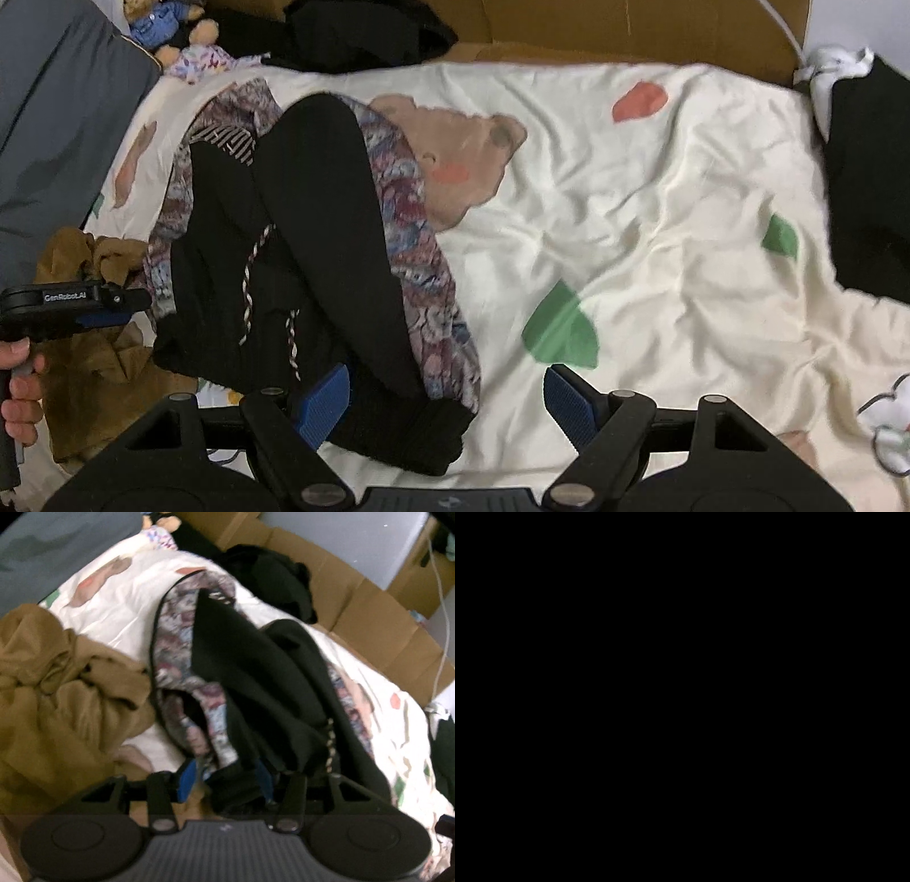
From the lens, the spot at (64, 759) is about 0.114m away.
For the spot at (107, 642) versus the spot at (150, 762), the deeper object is the spot at (107, 642).
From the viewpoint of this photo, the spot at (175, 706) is 0.209m away.
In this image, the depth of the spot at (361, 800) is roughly 0.069m.
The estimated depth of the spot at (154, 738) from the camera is 0.217m.
